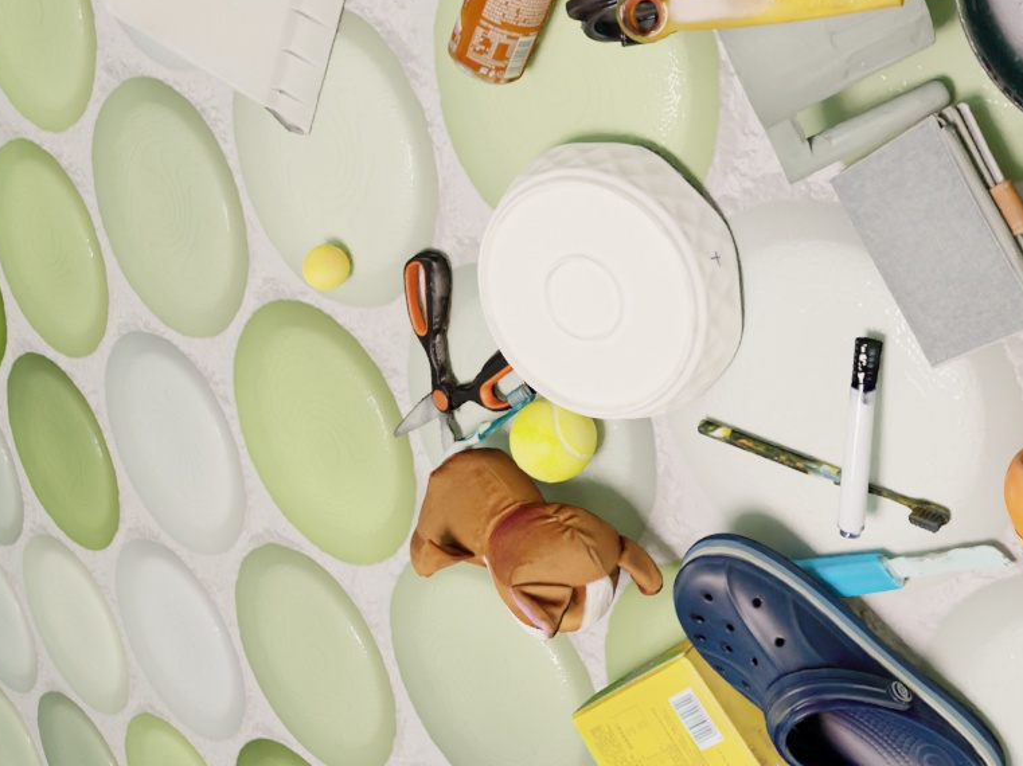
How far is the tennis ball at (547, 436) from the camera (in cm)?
93.4
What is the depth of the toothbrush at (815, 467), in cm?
81.7
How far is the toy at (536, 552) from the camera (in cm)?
93.3
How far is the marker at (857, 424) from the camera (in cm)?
77.4
